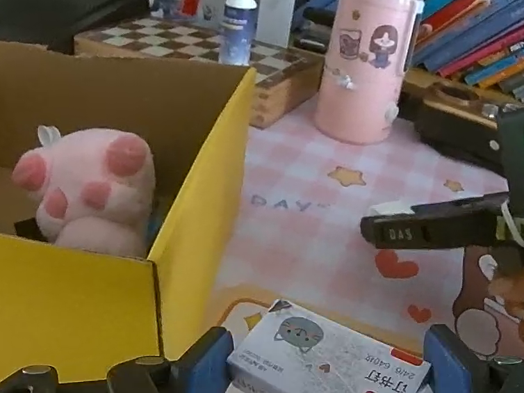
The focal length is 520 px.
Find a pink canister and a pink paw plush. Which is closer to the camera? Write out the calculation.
Pink canister: pixel (376, 19), depth: about 46.4 cm
Pink paw plush: pixel (90, 181), depth: about 25.8 cm
Comparison: 25.8 < 46.4
Answer: pink paw plush
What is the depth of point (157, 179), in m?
0.375
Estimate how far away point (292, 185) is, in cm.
44.4
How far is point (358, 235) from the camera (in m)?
0.403
